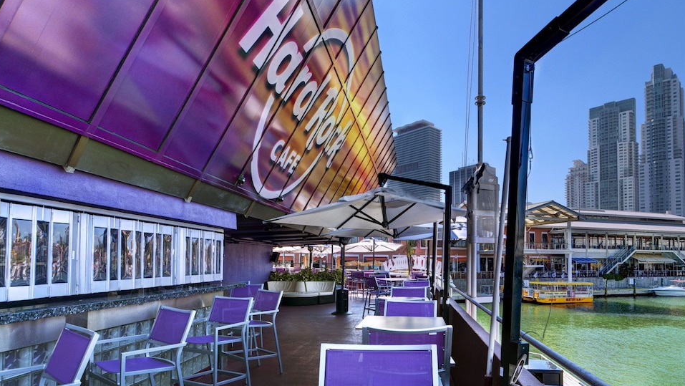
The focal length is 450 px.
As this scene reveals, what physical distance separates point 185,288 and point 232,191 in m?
2.60

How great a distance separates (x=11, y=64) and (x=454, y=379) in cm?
556

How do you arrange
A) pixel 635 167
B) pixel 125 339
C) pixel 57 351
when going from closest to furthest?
pixel 57 351
pixel 125 339
pixel 635 167

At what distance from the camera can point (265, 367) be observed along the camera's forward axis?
631 cm

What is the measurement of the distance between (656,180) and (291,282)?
12038 millimetres

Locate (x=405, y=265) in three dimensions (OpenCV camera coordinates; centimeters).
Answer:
(383, 439, 2715)

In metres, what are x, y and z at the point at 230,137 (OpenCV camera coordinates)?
(-1.87, -0.92, 7.48)

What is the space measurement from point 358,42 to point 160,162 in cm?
649

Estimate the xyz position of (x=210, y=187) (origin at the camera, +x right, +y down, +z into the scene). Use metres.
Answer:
(-2.21, -0.08, 7.53)

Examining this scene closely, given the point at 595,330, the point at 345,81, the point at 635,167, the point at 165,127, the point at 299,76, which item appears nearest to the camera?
the point at 165,127

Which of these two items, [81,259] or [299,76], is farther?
[299,76]

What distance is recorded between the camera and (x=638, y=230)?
1964 inches

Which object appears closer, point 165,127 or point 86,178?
point 86,178

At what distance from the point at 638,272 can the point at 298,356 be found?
55.0 meters

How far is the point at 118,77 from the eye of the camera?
15.1 ft

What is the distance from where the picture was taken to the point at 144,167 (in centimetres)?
573

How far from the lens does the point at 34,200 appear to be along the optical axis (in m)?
3.89

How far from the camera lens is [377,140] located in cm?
1806

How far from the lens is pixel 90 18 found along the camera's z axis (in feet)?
13.1

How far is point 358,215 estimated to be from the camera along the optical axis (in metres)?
8.16

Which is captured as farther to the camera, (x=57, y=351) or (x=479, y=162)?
(x=479, y=162)

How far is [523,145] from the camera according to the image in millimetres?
2347

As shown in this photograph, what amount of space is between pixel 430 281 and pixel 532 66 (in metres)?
8.62
